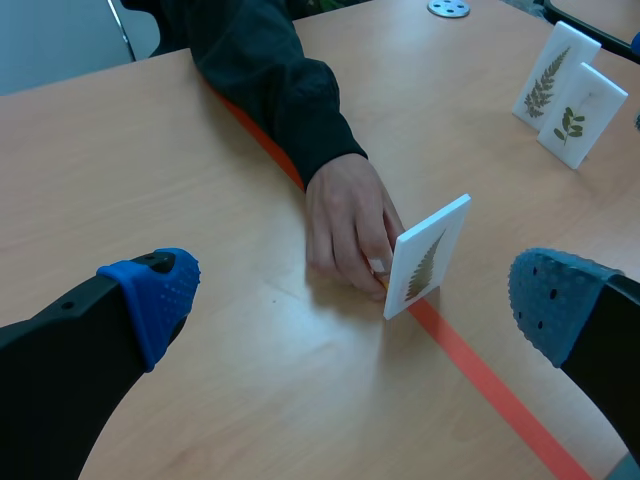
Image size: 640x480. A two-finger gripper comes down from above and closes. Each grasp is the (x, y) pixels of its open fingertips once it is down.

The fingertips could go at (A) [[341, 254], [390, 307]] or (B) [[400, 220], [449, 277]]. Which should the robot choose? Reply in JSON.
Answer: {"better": "B", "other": "misses"}

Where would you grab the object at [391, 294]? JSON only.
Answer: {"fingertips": [[376, 270], [472, 224]]}

